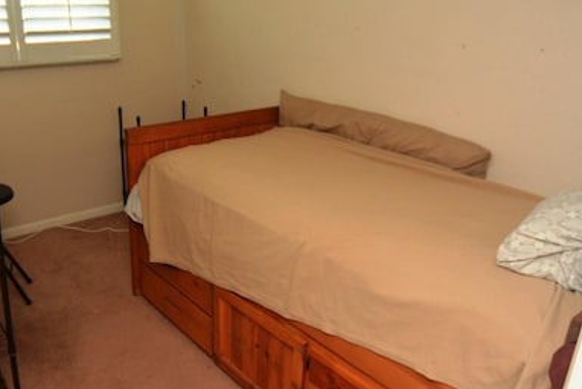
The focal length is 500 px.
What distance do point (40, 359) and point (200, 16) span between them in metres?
2.54

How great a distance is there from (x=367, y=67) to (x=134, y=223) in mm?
1430

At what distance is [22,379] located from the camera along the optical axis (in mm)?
1976

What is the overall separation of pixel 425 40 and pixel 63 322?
2.19 metres

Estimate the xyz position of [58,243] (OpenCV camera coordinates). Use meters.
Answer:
(-1.51, 0.32, 3.09)

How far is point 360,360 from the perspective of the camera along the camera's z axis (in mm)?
1574

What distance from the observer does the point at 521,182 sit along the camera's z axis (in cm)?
223

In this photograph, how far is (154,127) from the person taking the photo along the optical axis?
7.54ft

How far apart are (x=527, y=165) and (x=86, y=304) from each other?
7.06 feet

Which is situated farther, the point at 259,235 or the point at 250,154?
the point at 250,154

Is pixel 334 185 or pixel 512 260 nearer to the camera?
pixel 512 260

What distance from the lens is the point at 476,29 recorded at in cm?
224

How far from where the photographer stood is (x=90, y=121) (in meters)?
3.29

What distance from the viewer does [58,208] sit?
3.30 m

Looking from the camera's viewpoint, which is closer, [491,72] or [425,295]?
[425,295]

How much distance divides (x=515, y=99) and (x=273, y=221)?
114 centimetres

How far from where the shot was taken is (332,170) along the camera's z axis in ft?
7.41

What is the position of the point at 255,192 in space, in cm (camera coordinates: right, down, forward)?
(-14, -1, 196)

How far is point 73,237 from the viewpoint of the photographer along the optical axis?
10.5 feet

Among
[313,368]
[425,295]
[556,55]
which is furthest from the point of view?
[556,55]

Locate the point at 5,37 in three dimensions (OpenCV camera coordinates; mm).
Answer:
(-1689, -933, 2754)

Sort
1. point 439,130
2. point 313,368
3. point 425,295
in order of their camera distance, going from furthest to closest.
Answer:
point 439,130
point 313,368
point 425,295

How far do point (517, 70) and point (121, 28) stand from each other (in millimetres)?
2432
